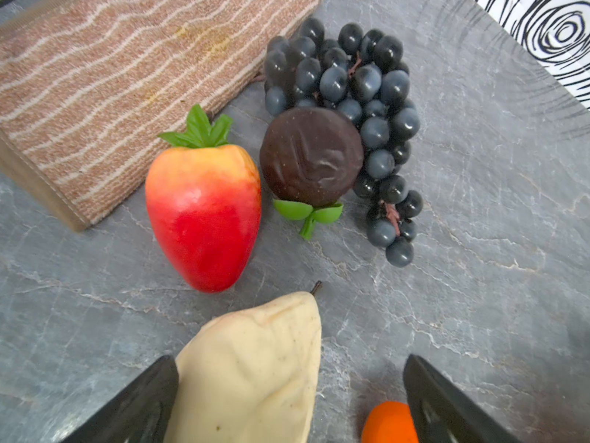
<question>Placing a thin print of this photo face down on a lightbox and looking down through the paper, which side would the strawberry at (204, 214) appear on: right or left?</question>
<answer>Right.</answer>
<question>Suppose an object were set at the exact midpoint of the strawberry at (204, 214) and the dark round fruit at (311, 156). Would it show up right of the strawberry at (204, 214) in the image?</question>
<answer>Yes.</answer>
